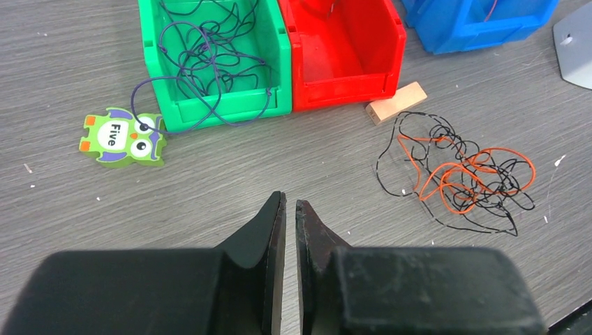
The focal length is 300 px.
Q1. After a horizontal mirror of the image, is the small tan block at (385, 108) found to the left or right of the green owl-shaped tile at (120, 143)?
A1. left

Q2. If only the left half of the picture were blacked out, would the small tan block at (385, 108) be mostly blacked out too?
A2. no

